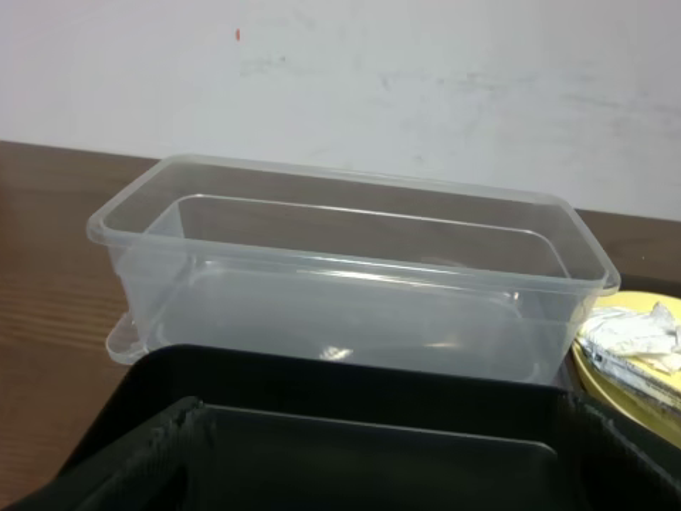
(1) Depth estimate for the spot at (240, 33), please. Give it in mm. Leave out the unit.
Solution: 534
(2) Depth estimate for the spot at (220, 457), please. Give it in mm. Leave out the unit.
Solution: 262
(3) Depth estimate for the spot at (278, 118), please. Give it in mm. Leave out the unit.
Solution: 579
(4) Depth estimate for the spot at (100, 341), please. Give it in mm. Leave out the unit.
Solution: 341
(5) Depth estimate for the spot at (589, 415), please. Give it in mm. Leave out the unit.
Solution: 80
(6) Depth estimate for the spot at (473, 78), please. Give it in mm. Leave out the unit.
Solution: 524
(7) The spot at (373, 355) — depth (mm)? Leave out the unit.
Solution: 309
(8) Could you tell me how far apart the spot at (100, 341) and the spot at (278, 118) really are (mm)? Leave out the unit.
Solution: 345
